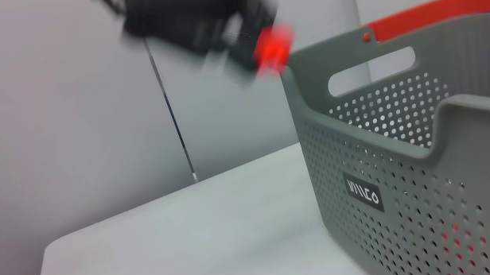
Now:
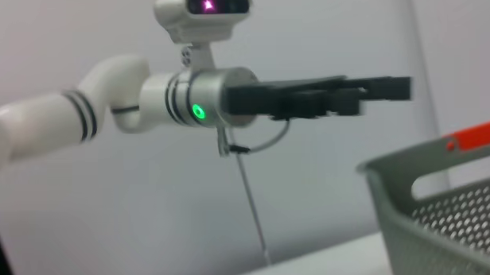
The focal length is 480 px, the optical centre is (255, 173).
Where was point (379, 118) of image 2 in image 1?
[301, 19]
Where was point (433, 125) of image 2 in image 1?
[356, 24]
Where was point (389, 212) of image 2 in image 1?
[299, 108]
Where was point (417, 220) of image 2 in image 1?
[334, 119]
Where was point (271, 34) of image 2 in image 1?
out of view
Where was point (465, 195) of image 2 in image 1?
[382, 90]
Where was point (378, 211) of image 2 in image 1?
[291, 109]
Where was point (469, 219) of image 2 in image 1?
[386, 115]
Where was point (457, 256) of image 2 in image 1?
[364, 145]
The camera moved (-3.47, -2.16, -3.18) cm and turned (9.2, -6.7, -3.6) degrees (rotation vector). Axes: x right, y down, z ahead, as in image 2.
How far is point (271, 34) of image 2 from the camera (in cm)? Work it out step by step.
In image 1: out of view, so can't triangulate
Estimated depth ≈ 81.5 cm
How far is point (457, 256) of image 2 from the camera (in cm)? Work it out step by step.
In image 1: (364, 145)
Lens distortion: small
With the camera's turn undone = (364, 145) rotated by (-9.2, 6.7, 3.6) degrees = (425, 232)
Shift in x = 425 - 457 = -32 px
Pixels from centre = 425 - 255 = 170 px
Depth = (focal length * move right - pixels from centre * move ahead) / shift = (480 * (-3.47) - 170 * (-3.18)) / (-32) = (-1665.6 - (-540.6)) / (-32) = -1125 / (-32) = 35.2 cm
